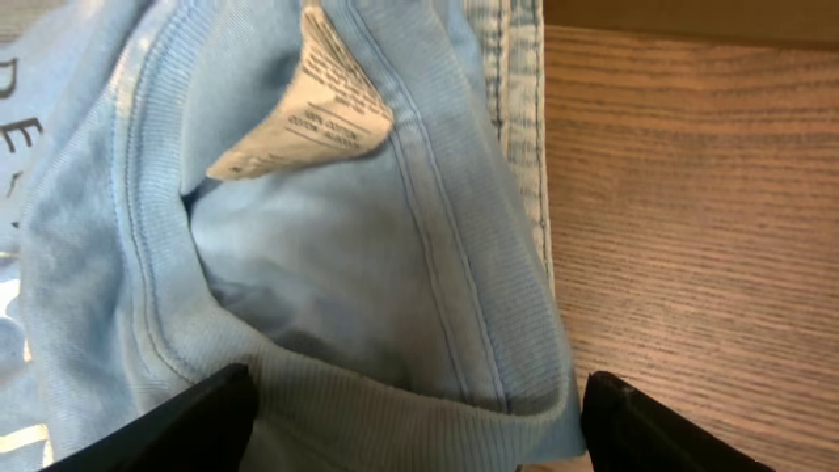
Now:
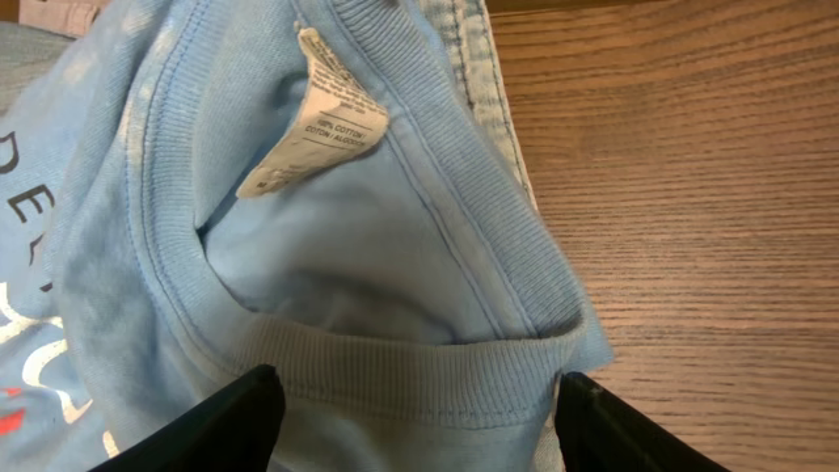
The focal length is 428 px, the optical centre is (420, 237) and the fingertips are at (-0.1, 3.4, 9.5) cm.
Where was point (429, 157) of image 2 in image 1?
[433, 175]
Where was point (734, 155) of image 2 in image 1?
[792, 236]
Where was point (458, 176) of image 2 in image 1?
[460, 202]
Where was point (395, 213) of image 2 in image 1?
[382, 228]
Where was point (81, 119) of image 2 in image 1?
[77, 60]
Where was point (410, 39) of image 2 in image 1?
[433, 40]
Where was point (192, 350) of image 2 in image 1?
[140, 325]
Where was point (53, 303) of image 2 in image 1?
[18, 242]
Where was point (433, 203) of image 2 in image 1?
[425, 227]
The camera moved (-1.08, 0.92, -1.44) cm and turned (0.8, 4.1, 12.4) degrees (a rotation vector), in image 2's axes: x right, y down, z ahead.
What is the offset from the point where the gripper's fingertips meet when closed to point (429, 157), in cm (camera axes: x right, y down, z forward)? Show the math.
In image 1: (433, 175)
Lens distortion: small
Corrected for the turn = (433, 175) rotated by (-0.8, -4.1, -12.4) degrees = (390, 183)
Shift in x = 390 - 429 = -39 px
Pixels from centre = 390 - 420 = -30 px
Depth = (focal length × move right - pixels from centre × move ahead) / shift = (428 × (-1.08) - (-30) × (-1.44)) / (-39) = (-462.24 - 43.2) / (-39) = -505.44 / (-39) = 13.0 cm
Right of the camera = (x - centre x) × depth / focal length = (429 - 420) × 13.0 / 428 = 0.3 cm
Down from the camera = (y - centre y) × depth / focal length = (157 - 237) × 13.0 / 428 = -2.4 cm
Offset = (right, down, depth) - fingertips = (0.3, -2.4, 13.0) - (-0.1, 3.4, 9.5) = (0.4, -5.8, 3.5) cm
Would the fingertips close on that exact spot? no
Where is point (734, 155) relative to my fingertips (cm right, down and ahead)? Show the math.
In image 1: (792, 236)
Lens distortion: small
Corrected for the turn = (792, 236) rotated by (-0.8, -4.1, -12.4) degrees = (734, 170)
Shift in y = 170 - 155 = 15 px
Pixels from centre = 170 - 237 = -67 px
Depth = (focal length × move down - pixels from centre × move ahead) / shift = (428 × 0.92 - (-67) × (-1.44)) / 15 = (393.76 - 96.48) / 15 = 297.28 / 15 = 19.8 cm
Right of the camera ≈ 14.7 cm
Down from the camera ≈ -3.9 cm
Offset = (right, down, depth) - fingertips = (14.7, -3.9, 19.8) - (-0.1, 3.4, 9.5) = (14.8, -7.3, 10.3) cm
Would the fingertips close on that exact spot? no
